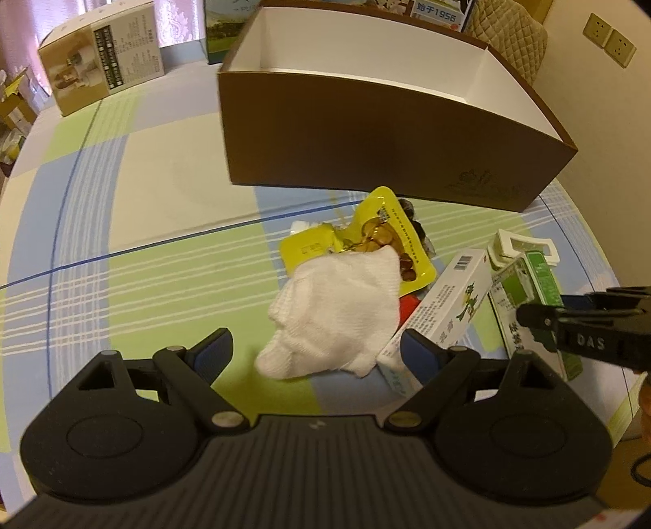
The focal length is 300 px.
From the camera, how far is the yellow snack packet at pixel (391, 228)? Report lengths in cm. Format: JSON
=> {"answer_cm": 21.4}
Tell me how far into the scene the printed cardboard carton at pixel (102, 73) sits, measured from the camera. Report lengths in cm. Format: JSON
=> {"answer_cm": 29.4}
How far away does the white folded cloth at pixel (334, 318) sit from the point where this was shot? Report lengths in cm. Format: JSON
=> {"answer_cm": 16.4}
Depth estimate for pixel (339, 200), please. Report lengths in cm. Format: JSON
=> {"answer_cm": 27.9}
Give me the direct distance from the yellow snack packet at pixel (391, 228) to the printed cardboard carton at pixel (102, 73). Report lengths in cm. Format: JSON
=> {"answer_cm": 44.9}
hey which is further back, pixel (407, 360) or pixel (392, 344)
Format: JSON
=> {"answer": "pixel (392, 344)"}
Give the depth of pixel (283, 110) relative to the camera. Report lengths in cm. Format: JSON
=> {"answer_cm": 20.2}
